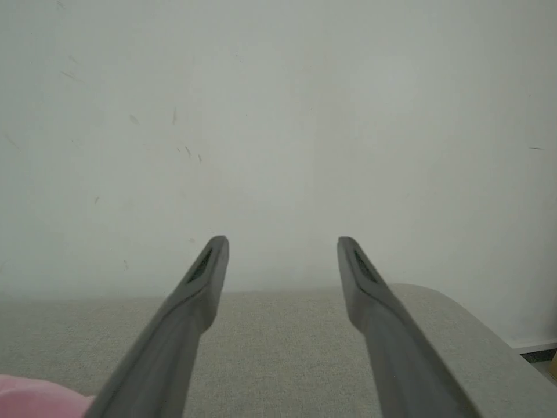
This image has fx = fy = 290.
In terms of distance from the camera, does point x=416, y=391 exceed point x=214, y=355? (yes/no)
no
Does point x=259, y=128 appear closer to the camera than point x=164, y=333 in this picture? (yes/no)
no
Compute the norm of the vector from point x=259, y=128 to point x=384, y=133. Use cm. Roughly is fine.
22 cm
